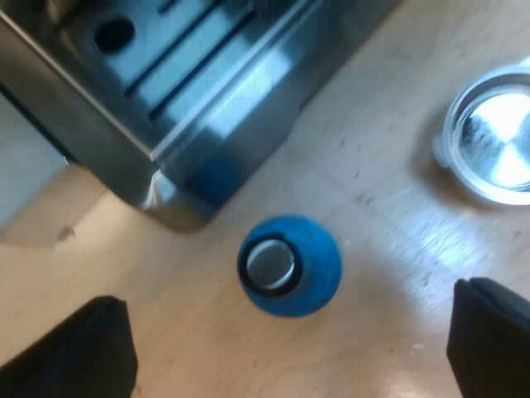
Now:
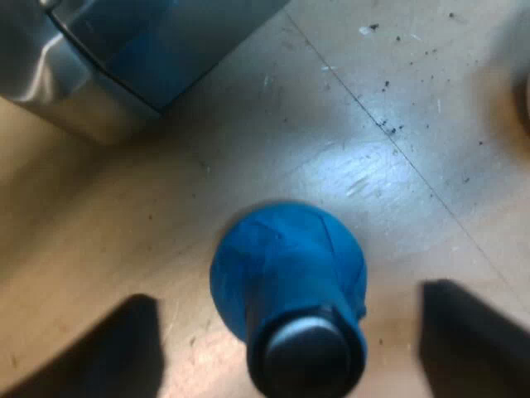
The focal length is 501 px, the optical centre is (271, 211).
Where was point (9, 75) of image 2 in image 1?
[137, 197]
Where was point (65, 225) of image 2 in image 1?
[168, 292]
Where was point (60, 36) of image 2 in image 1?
[160, 174]
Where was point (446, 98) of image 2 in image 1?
[398, 178]
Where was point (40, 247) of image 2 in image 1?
[154, 308]
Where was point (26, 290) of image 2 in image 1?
[147, 338]
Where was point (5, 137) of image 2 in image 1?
[131, 242]
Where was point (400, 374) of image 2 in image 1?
[406, 376]
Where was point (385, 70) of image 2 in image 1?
[354, 167]
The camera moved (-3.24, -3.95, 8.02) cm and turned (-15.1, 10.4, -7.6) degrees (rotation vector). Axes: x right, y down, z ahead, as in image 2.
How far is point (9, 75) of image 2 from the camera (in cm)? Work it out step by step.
Same point in image 1: (137, 197)
Lens distortion: small
With the camera's turn undone = (137, 197) rotated by (15.1, -10.4, 7.6) degrees = (36, 28)
Parallax in y = 28 - 75 = -47 px
Pixels from centre = 28 - 211 = -183 px
Depth = (focal length * move down - pixels from centre * move ahead) / parallax = (501 * (-3.95) - (-183) * 8.02) / (-47) = (-1978.95 - (-1467.66)) / (-47) = -511.29 / (-47) = 10.9 cm
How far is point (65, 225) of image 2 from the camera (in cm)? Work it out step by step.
Same point in image 1: (168, 292)
Lens distortion: small
With the camera's turn undone = (168, 292) rotated by (15.1, -10.4, 7.6) degrees = (67, 138)
Parallax in y = 138 - 225 = -87 px
Pixels from centre = 138 - 211 = -73 px
Depth = (focal length * move down - pixels from centre * move ahead) / parallax = (501 * (-3.95) - (-73) * 8.02) / (-87) = (-1978.95 - (-585.46)) / (-87) = -1393.49 / (-87) = 16.0 cm
